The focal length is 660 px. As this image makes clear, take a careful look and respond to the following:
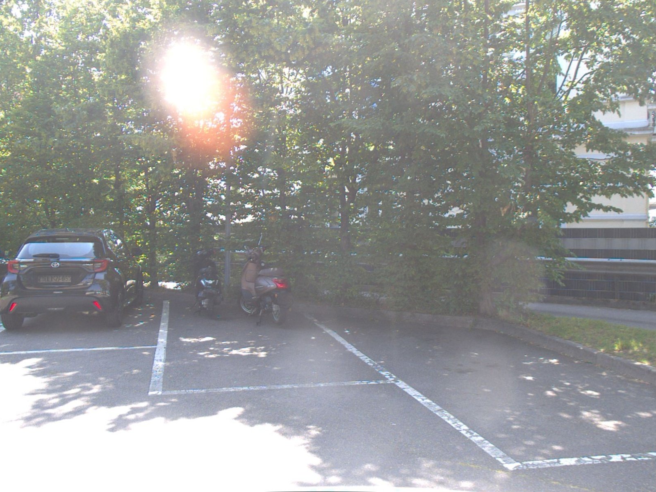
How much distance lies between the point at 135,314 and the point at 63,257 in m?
2.08

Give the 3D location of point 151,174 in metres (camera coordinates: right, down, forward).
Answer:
(-3.54, -1.37, 13.18)

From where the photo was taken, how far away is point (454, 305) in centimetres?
1048

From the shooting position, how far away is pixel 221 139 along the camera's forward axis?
11920 mm

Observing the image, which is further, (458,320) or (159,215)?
(159,215)

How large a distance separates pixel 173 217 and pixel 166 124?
193 centimetres

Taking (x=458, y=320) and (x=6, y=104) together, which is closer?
(x=458, y=320)

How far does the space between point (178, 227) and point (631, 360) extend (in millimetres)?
9705

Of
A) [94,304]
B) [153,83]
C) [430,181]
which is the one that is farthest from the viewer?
[153,83]

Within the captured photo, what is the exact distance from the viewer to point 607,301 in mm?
12888

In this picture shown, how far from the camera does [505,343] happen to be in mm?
8805

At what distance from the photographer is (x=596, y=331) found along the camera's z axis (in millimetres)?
8426

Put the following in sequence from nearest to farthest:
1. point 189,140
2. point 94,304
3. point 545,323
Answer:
1. point 545,323
2. point 94,304
3. point 189,140

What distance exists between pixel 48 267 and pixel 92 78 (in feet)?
18.6

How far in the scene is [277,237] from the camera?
12025 mm

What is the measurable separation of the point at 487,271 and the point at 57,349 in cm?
625

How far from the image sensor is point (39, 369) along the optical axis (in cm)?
732

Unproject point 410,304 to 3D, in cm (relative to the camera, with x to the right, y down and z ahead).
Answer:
(136, 92, 1096)

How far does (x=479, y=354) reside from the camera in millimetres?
8163

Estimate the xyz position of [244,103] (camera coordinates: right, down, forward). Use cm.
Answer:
(-142, -230, 1120)

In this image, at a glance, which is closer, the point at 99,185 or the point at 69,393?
the point at 69,393

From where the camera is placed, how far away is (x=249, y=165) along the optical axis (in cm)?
1323

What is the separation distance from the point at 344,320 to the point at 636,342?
462 cm
